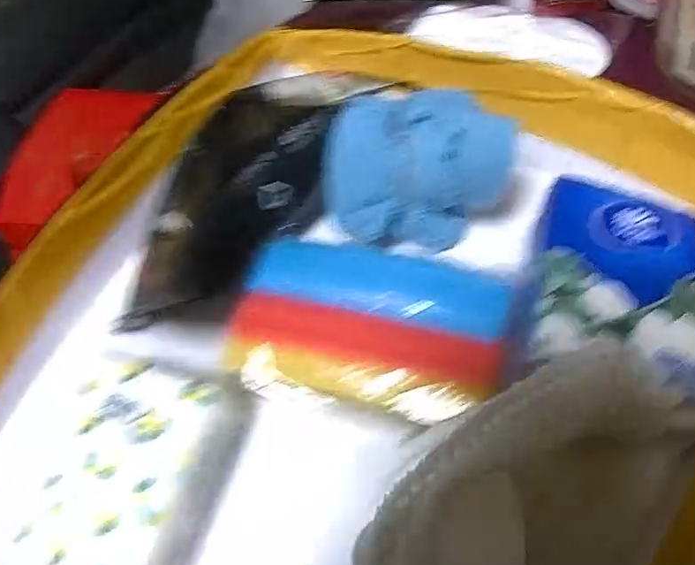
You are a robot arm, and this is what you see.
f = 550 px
Q1. Camera-to-point at (x=355, y=230) range in mm? Digits only.
A1. 174

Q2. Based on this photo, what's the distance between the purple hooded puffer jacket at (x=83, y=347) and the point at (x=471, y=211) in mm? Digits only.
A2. no purple hooded puffer jacket in this image

Q3. Say whether the point at (x=567, y=80) sits closer to the lens than the point at (x=62, y=379) does. True or false?
A3. true

Q4. For this image, determine the depth of the blue tissue pack at (x=621, y=238). In mm, please. Digits only.
A4. 137

Q5. If I'm looking through this camera, how far away is the striped sponge pack at (x=368, y=321) in mm? Digits only.
A5. 153

